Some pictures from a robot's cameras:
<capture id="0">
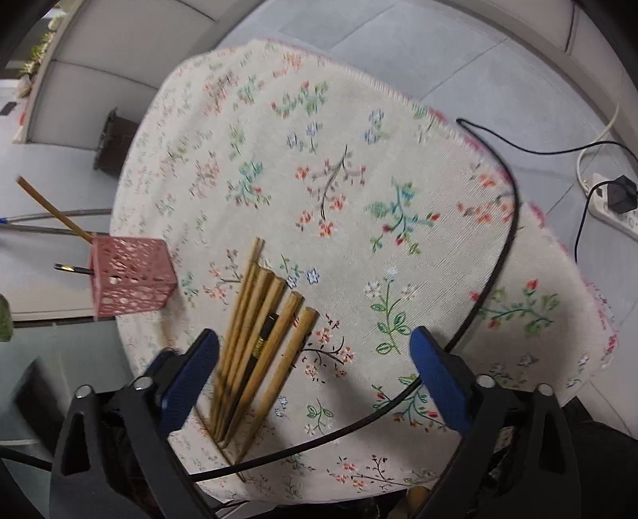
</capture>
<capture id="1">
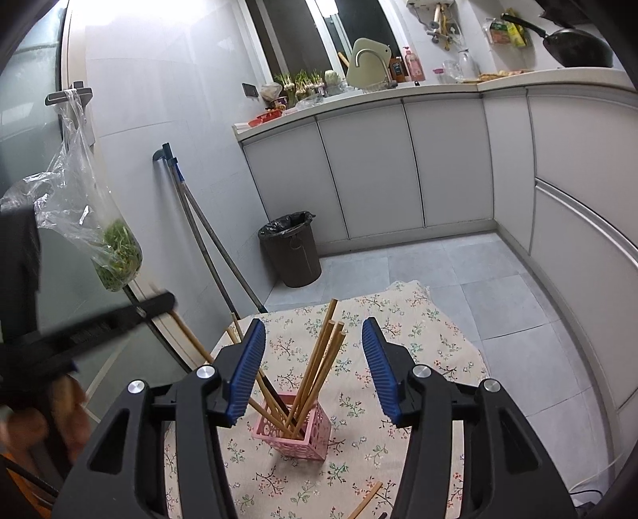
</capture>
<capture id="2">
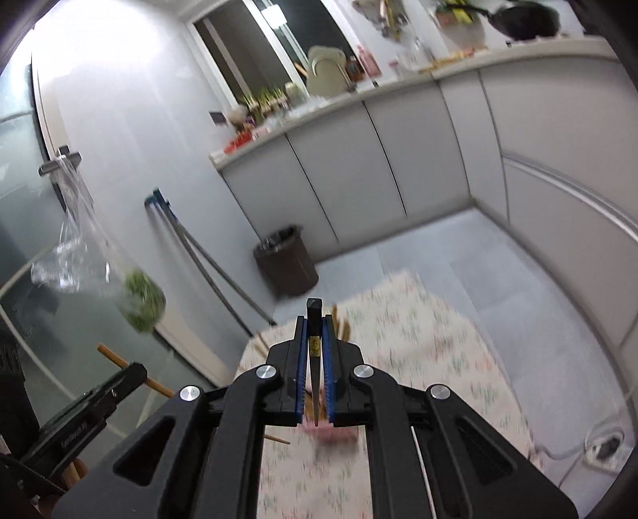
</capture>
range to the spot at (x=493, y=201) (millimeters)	901
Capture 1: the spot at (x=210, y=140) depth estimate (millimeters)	880
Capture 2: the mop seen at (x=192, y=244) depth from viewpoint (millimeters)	761
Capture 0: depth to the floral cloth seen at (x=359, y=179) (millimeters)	142
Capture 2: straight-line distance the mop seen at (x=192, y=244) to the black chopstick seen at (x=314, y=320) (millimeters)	775
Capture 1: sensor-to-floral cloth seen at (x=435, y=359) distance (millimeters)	362
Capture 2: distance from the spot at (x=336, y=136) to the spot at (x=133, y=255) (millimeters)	983
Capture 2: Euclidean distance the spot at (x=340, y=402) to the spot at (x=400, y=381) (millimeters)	409
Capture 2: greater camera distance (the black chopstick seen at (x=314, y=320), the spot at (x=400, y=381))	spot at (x=400, y=381)
